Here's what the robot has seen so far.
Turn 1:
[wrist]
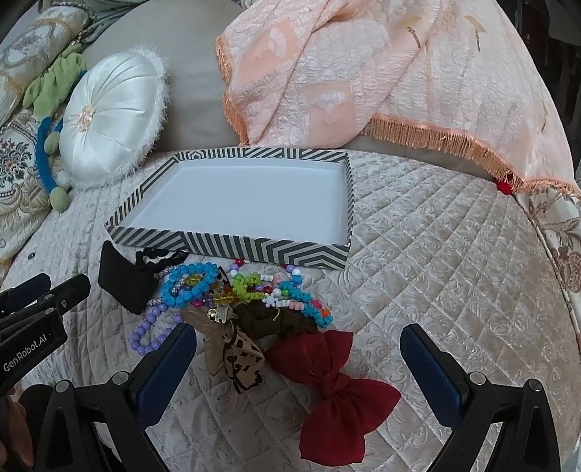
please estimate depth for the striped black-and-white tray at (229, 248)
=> About 25.1 centimeters.
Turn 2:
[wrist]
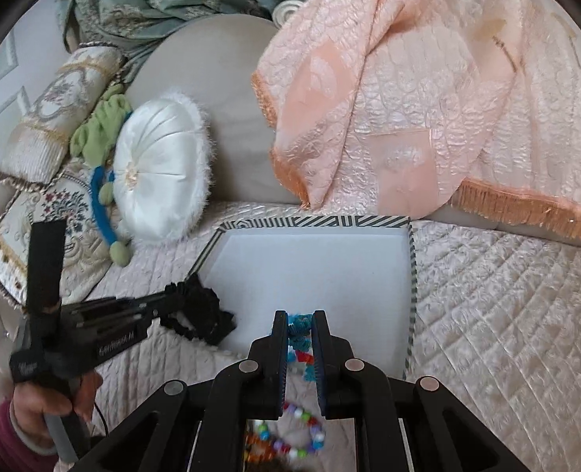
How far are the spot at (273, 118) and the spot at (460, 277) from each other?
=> About 38.9 centimeters.
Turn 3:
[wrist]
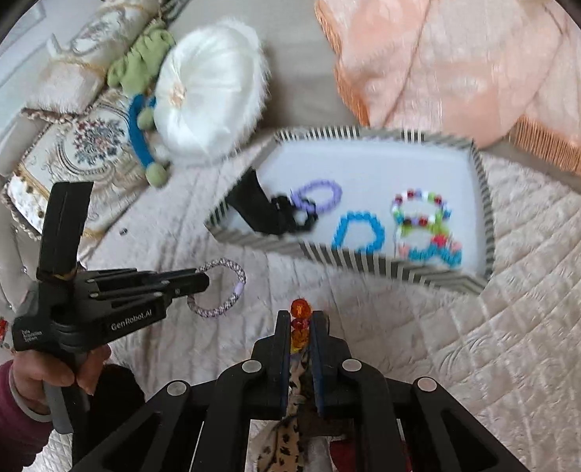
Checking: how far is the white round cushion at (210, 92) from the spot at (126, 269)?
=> About 38.5 centimeters.
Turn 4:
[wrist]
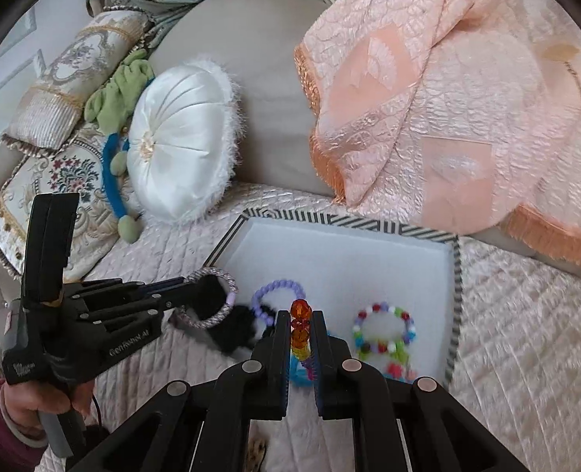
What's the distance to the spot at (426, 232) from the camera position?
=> About 27.7 centimeters.
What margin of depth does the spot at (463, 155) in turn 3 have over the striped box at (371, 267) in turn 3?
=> About 6.2 centimeters.
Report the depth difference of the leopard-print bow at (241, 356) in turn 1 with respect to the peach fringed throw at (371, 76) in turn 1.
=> About -22.5 centimeters.
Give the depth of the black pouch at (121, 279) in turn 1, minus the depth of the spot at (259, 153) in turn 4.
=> -28.9 centimeters.
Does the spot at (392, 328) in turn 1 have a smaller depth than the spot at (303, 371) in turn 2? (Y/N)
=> Y.
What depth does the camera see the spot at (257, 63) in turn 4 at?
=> About 36.7 centimeters.
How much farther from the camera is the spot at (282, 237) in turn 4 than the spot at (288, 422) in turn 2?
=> 18.0 centimeters.
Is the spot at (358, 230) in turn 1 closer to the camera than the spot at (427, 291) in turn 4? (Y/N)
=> N.
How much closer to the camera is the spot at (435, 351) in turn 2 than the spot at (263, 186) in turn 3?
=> 16.7 centimeters.
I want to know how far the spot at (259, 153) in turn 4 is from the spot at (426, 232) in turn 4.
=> About 37.1 centimeters.
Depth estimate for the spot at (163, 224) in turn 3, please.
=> About 42.0 centimeters.
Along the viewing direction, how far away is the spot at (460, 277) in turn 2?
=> About 25.7 centimeters.
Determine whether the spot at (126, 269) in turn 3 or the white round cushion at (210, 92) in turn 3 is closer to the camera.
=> The spot at (126, 269) in turn 3.
